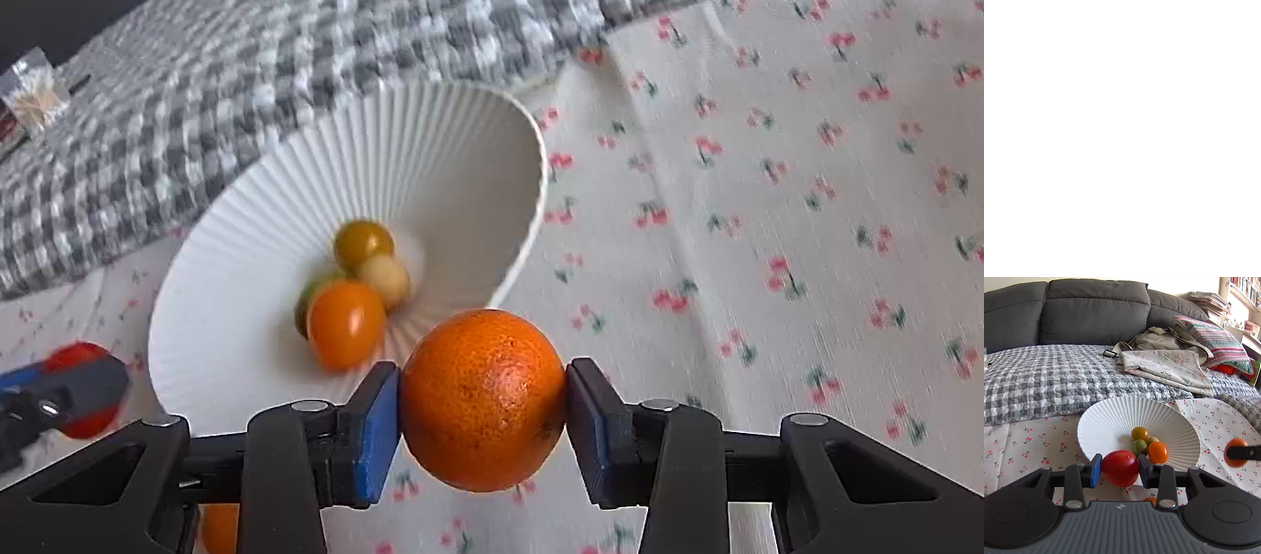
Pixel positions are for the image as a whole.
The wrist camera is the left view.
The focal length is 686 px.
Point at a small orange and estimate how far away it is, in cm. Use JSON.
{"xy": [481, 400], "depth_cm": 12.1}
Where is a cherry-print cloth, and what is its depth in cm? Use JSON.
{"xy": [894, 219], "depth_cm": 22.4}
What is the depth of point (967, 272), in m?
0.194
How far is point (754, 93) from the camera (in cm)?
30.7
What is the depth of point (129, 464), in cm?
8.0
